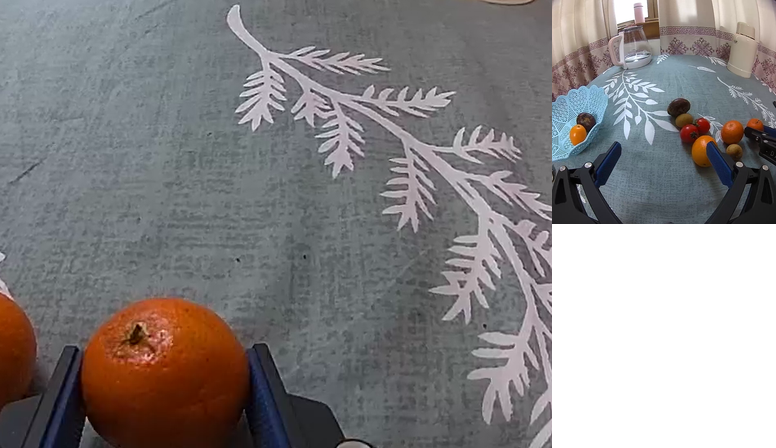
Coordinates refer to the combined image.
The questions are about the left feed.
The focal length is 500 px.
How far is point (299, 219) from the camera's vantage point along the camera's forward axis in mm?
170

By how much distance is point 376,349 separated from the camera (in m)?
0.138

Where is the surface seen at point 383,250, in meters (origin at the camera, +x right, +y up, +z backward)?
(0.035, -0.009, -0.161)

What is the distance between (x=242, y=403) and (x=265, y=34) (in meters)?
0.200

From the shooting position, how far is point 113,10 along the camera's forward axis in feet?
0.923

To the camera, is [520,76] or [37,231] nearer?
[37,231]

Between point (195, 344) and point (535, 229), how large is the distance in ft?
0.435

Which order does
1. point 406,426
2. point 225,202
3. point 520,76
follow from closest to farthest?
point 406,426, point 225,202, point 520,76

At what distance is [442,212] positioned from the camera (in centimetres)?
17.3

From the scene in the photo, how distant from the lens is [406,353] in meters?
0.137

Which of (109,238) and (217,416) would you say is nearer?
(217,416)

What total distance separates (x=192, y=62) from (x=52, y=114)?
0.239 ft

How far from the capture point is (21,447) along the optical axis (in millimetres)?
74

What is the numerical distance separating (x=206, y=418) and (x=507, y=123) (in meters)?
0.183

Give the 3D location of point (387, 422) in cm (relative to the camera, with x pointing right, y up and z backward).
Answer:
(3.1, -5.1, -12.4)

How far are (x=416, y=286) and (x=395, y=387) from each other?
0.034 m

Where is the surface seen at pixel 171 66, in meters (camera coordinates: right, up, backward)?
(-0.049, 0.078, -0.235)

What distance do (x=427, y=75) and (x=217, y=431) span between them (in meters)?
0.193

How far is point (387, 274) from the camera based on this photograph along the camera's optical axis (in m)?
0.155

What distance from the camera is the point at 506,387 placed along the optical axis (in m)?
0.129

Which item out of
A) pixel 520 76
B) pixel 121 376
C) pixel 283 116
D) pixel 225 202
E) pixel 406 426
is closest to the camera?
pixel 121 376

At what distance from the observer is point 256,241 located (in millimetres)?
164
